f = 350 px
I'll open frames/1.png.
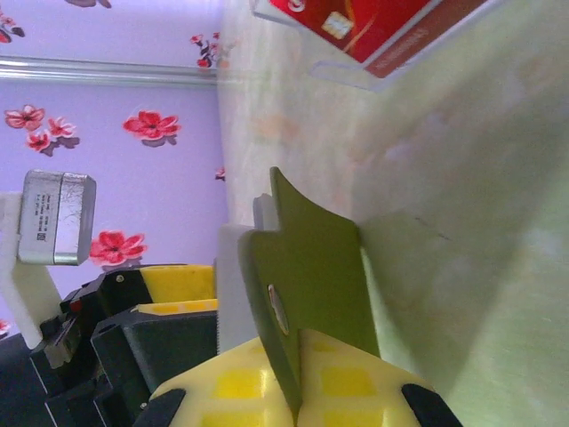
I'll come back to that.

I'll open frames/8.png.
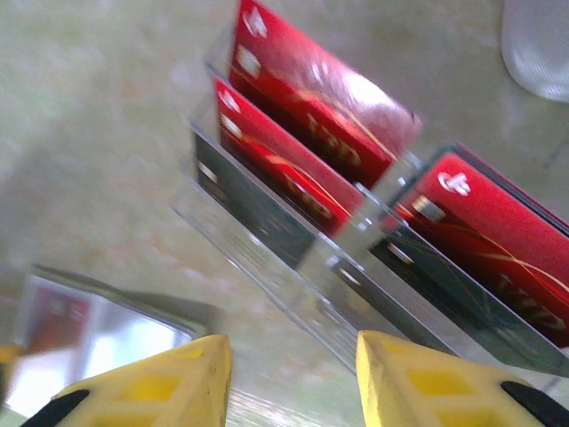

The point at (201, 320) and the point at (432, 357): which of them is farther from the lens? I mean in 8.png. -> The point at (201, 320)
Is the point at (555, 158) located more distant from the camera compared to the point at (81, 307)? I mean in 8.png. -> No
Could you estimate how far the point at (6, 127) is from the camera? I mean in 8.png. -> Approx. 283 mm
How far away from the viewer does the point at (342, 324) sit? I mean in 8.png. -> Approx. 227 mm
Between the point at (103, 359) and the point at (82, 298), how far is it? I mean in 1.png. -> Approx. 74 mm
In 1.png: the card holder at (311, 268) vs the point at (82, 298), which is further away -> The point at (82, 298)
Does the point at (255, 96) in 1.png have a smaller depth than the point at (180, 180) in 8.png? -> No
